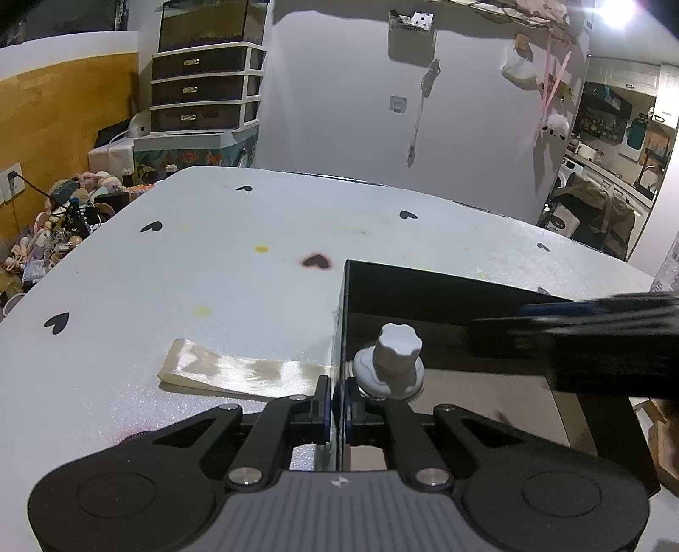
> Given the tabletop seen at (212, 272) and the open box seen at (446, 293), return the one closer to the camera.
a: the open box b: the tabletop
a
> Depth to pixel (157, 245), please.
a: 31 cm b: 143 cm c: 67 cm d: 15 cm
a
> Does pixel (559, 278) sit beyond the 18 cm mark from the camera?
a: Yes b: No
a
